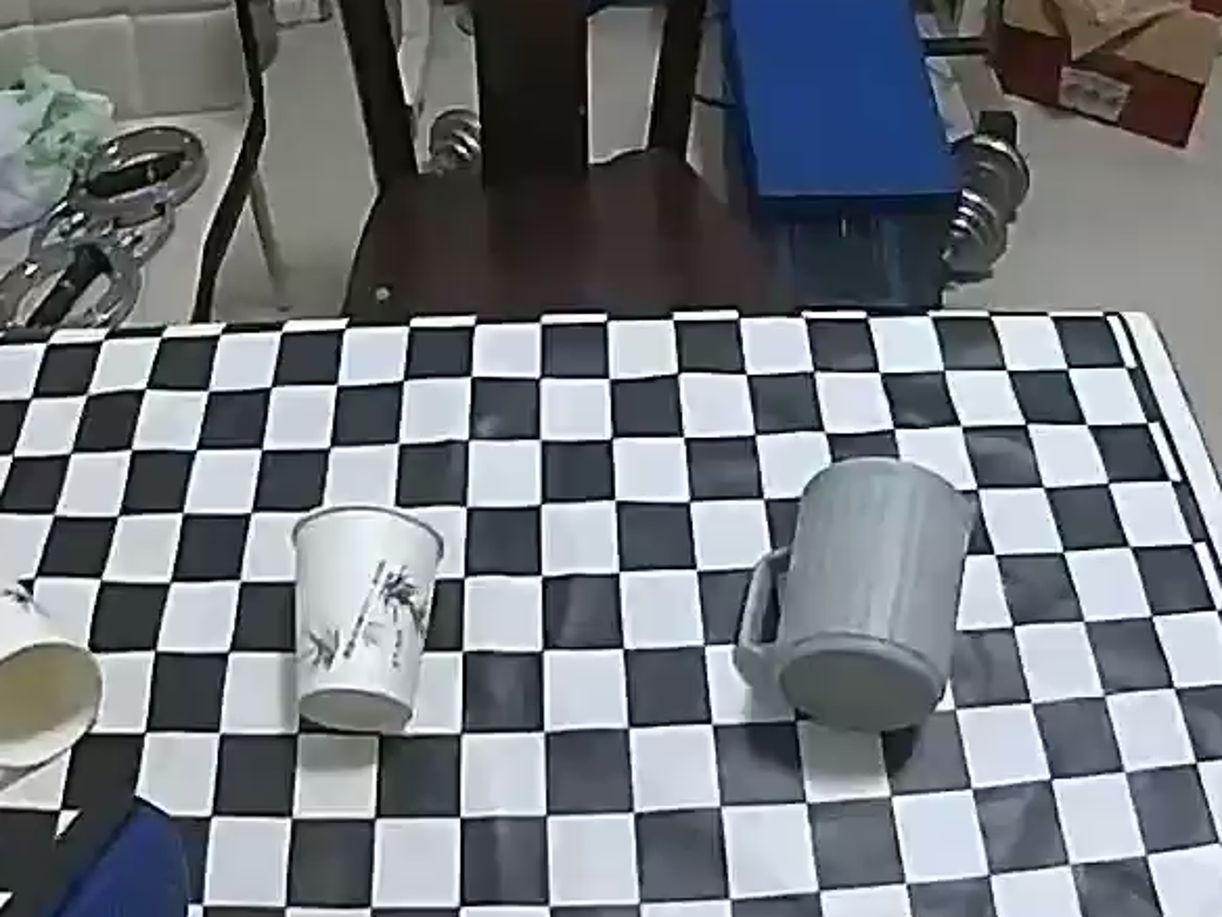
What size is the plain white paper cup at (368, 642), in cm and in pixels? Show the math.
Real size ≈ 9.5 cm
Endpoints: (368, 507), (368, 733)
Size in the image = 733 - 507 = 226 px
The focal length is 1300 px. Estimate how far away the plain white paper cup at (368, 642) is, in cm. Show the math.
Distance = focal length * real size / size in the image = 1300 * 9.5 / 226 = 54.6 cm
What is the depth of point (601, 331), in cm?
69.8
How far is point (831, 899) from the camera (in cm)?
50.0
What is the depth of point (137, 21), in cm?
121.8
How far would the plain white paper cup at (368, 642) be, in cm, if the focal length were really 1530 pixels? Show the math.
Distance = focal length * real size / size in the image = 1530 * 9.5 / 226 = 64.3 cm
